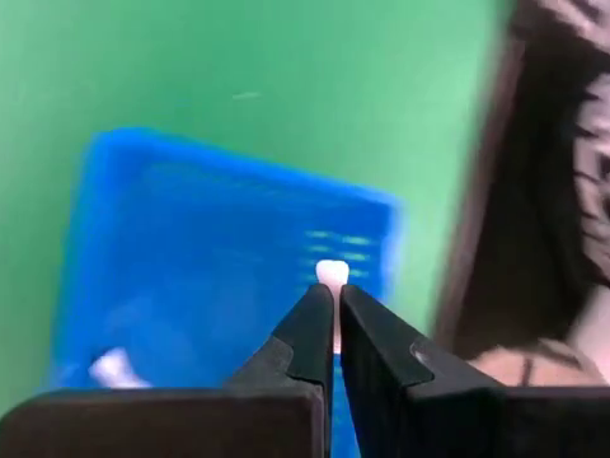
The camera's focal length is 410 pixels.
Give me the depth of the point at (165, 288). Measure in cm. 17.1cm
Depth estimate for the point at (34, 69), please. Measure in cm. 14.0cm
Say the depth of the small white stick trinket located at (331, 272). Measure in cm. 10.3cm
